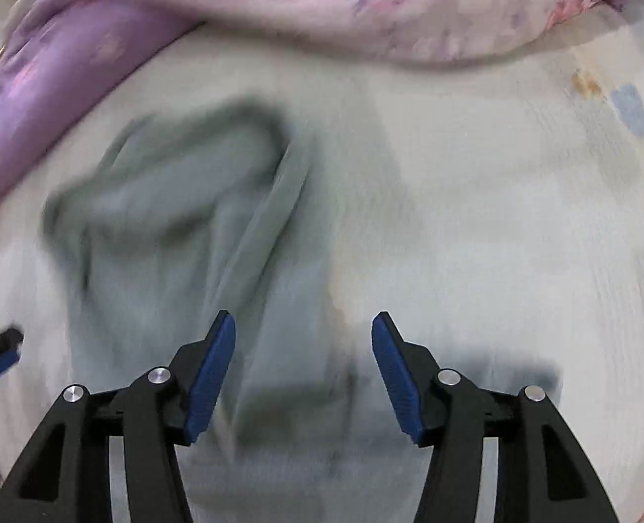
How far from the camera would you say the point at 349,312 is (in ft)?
0.66

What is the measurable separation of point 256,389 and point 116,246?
0.18 metres

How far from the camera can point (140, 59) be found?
9.47 inches

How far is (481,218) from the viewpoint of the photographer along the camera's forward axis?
0.628 feet

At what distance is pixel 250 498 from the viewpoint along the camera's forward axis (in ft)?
0.62

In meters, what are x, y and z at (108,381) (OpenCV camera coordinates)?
(-0.203, 0.121, 0.228)

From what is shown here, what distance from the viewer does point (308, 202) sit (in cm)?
21.8

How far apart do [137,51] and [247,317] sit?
0.30m

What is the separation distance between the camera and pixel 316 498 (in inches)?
7.11

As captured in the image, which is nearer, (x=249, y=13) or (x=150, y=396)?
(x=150, y=396)

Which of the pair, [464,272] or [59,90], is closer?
[464,272]

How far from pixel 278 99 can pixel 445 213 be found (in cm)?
16.4

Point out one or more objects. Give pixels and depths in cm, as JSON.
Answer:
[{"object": "garment", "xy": [181, 235], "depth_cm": 22.7}]

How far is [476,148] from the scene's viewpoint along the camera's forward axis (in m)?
0.20

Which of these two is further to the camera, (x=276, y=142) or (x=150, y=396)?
(x=276, y=142)

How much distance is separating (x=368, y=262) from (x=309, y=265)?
4.0 centimetres

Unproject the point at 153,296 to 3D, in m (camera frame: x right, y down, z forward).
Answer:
(-0.138, 0.031, 0.226)

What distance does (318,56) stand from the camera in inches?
8.86
